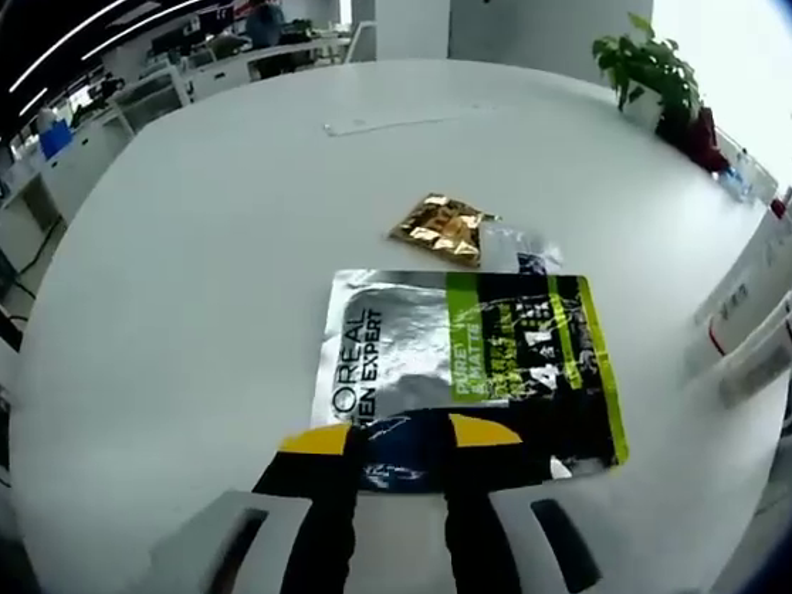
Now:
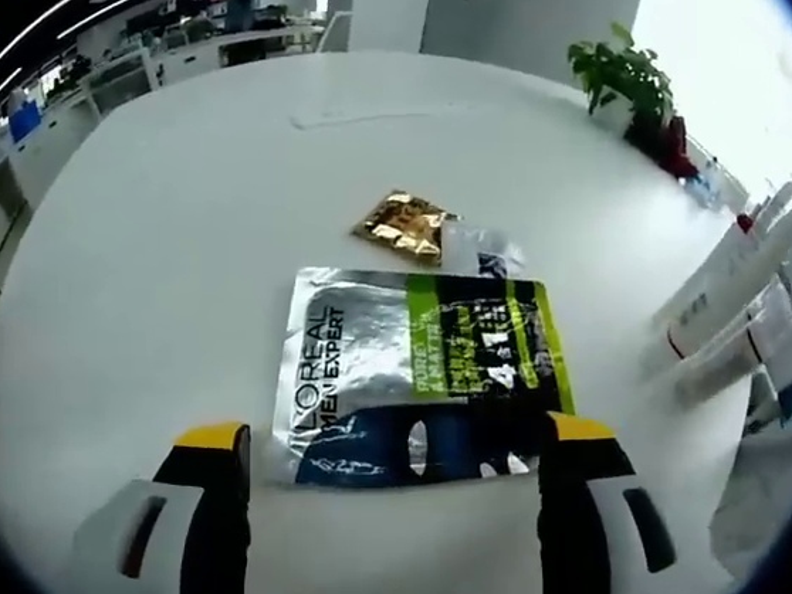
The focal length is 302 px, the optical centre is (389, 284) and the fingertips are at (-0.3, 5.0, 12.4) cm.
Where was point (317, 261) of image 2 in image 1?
[354, 264]
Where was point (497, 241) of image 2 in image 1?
[536, 241]
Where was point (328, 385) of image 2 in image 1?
[366, 388]
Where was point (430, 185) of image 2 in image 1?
[465, 186]
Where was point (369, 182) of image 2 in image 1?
[404, 185]
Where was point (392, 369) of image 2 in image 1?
[431, 371]
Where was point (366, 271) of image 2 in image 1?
[404, 271]
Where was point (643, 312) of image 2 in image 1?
[684, 307]
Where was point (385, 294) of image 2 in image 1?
[424, 294]
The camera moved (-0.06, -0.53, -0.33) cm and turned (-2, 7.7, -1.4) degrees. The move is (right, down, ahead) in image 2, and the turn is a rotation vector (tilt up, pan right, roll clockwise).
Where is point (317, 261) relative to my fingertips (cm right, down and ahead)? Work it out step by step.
Match in image 1: (354, 264)
Lens distortion: too large to triangulate
Depth ≈ 18.6 cm
Right of the camera ≈ -4.6 cm
Down from the camera ≈ -1.4 cm
From the fingertips = (right, down, depth) − fingertips = (-4.6, -1.4, 18.6) − (-0.3, 5.0, 12.4) = (-4.3, -6.4, 6.2) cm
Between the fingers? no
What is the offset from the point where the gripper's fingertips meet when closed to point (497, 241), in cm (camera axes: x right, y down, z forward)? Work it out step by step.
Match in image 1: (536, 241)
Lens distortion: small
Corrected for the turn = (536, 241) rotated by (2, -7.7, 1.4) degrees = (490, 236)
Shift in x = 490 − 497 = -7 px, too small to triangulate
Depth ≈ 21.5 cm
Right of the camera ≈ 8.1 cm
Down from the camera ≈ -3.2 cm
From the fingertips = (right, down, depth) − fingertips = (8.1, -3.2, 21.5) − (-0.3, 5.0, 12.4) = (8.4, -8.2, 9.1) cm
Between the fingers? no
